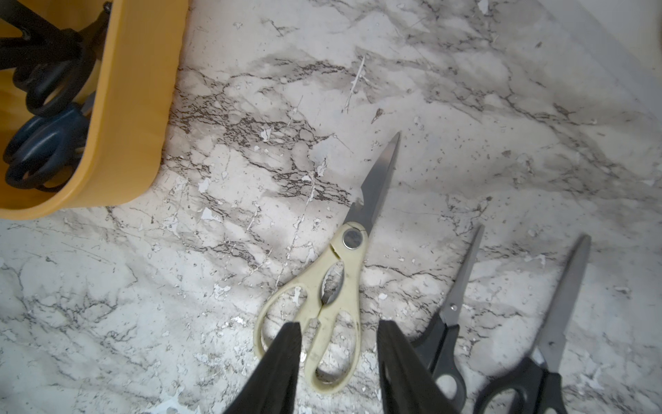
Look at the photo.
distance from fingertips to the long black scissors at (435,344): 11.8 centimetres
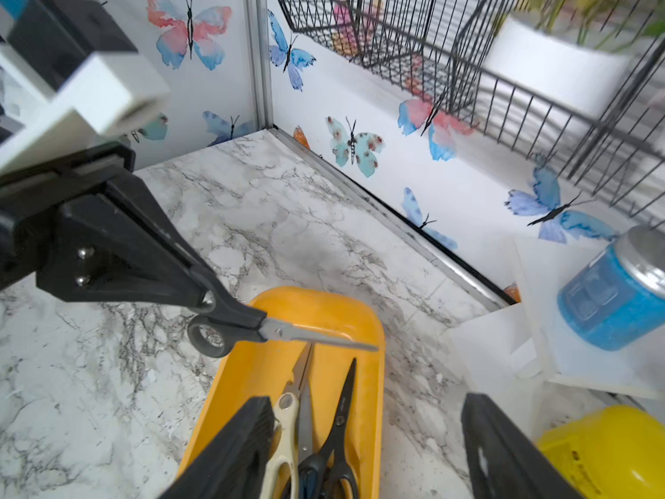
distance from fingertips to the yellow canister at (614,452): 27.0 centimetres
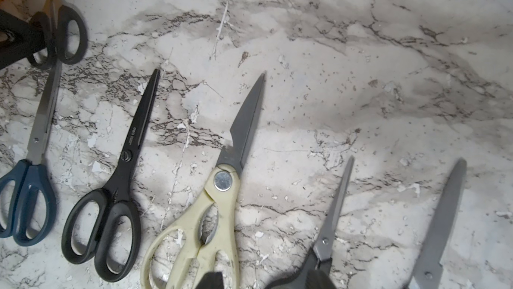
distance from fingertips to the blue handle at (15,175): 26.3 centimetres
